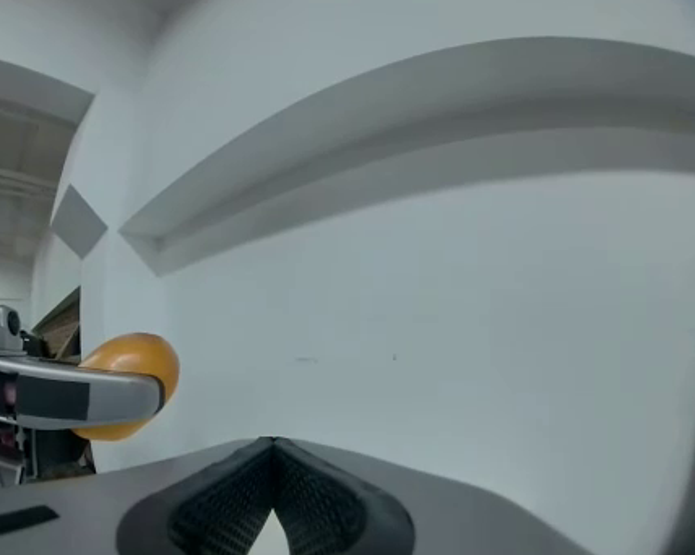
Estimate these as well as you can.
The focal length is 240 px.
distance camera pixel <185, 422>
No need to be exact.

0.55 metres

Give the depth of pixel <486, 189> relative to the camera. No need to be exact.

0.41 metres

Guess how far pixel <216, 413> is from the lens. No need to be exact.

0.52 metres

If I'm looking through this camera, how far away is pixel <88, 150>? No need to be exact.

0.50 metres

